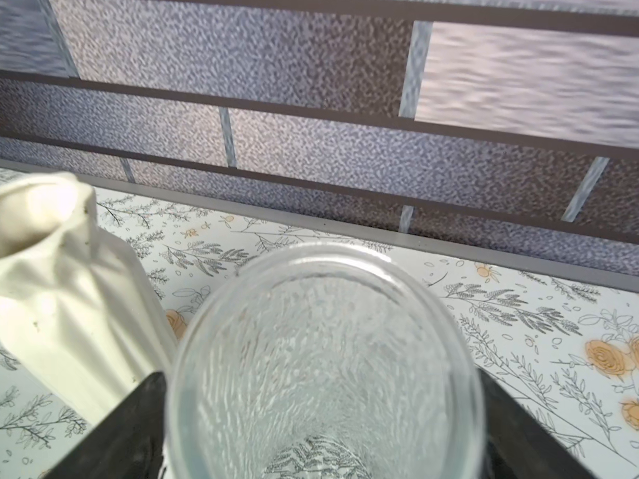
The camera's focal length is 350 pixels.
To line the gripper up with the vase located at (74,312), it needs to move 10 centimetres left.
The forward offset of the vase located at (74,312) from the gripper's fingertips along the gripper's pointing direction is 4 centimetres.
